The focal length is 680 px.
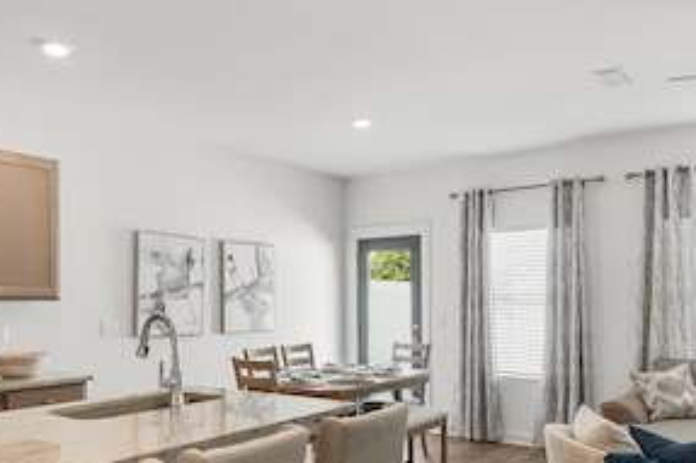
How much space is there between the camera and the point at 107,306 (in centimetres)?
495

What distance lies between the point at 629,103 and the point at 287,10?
2.77 m

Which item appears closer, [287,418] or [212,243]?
[287,418]

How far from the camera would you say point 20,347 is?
4349 mm

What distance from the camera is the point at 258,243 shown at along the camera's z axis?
6345mm

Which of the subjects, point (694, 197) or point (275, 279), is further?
point (275, 279)

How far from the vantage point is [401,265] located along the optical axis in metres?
7.27

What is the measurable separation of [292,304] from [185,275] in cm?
147

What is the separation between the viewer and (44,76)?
4192 mm

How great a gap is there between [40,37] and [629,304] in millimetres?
4847

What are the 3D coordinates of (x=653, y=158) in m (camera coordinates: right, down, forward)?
(2.53, -0.58, 5.79)

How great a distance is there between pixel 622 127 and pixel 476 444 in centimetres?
308

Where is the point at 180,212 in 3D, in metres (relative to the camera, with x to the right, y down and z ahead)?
(-1.39, -0.14, 5.61)

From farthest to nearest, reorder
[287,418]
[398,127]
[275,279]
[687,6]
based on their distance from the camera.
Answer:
1. [275,279]
2. [398,127]
3. [687,6]
4. [287,418]

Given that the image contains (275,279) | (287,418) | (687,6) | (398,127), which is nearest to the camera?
(287,418)

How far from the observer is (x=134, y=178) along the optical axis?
5.27 m

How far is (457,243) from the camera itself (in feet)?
22.3

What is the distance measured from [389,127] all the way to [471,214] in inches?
61.0

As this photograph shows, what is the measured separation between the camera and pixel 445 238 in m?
6.93

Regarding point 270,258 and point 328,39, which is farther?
point 270,258

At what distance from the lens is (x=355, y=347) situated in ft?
24.2

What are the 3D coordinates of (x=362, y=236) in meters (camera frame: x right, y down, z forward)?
(0.15, 0.08, 7.46)

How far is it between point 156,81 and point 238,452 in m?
3.07
